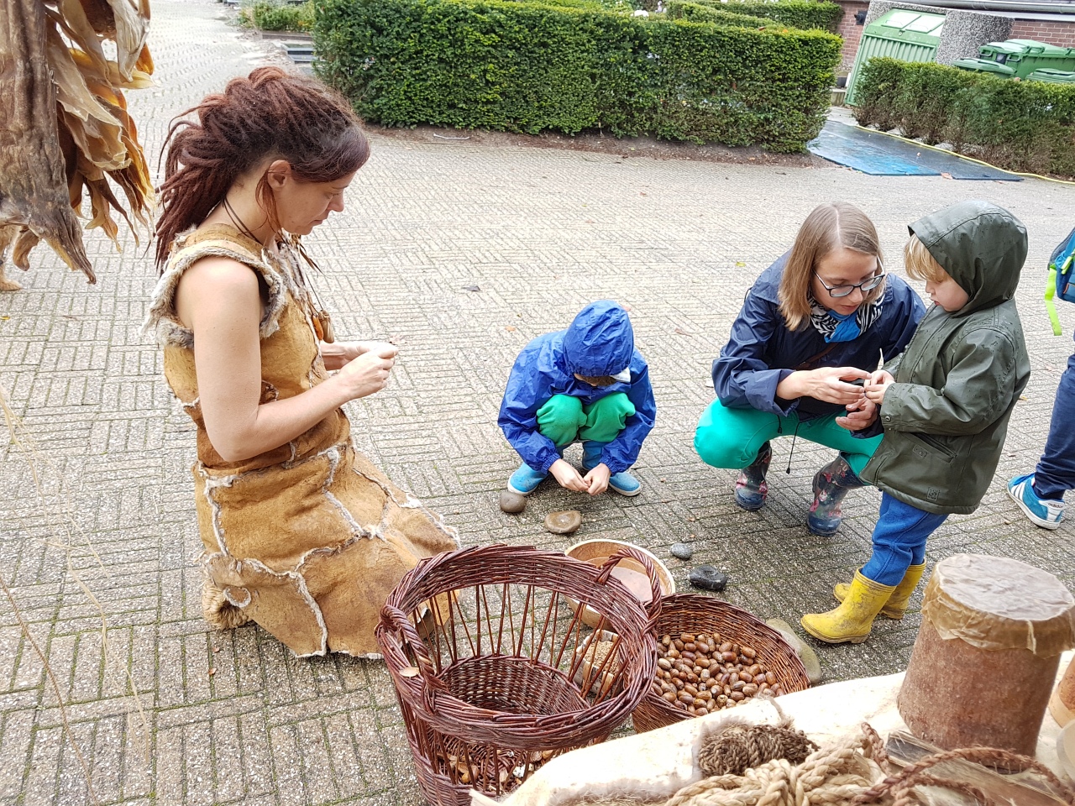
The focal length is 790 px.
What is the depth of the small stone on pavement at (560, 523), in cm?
341.4
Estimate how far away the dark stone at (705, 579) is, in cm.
320.3
